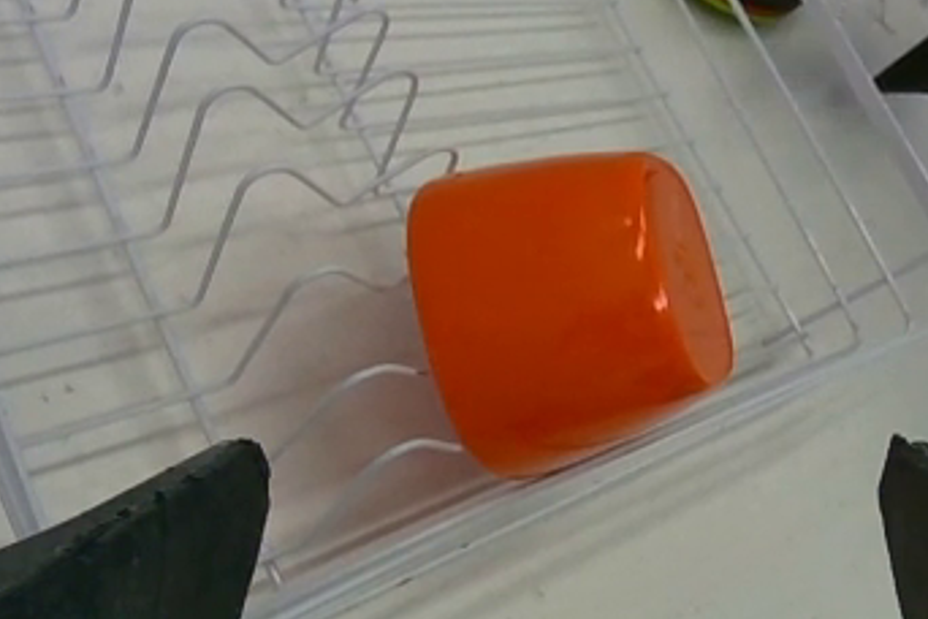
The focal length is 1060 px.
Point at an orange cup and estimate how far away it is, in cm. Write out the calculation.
Pixel: (563, 272)
Edges: (534, 160), (605, 445)
Apparent size = √((605 − 534)² + (445 − 160)²) = 294 px
Actual size ≈ 9.8 cm
Depth = focal length × actual size / apparent size = 1060 × 9.8 / 294 = 35.3 cm
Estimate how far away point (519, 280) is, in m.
0.33
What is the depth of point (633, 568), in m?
0.45
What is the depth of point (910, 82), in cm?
63.2
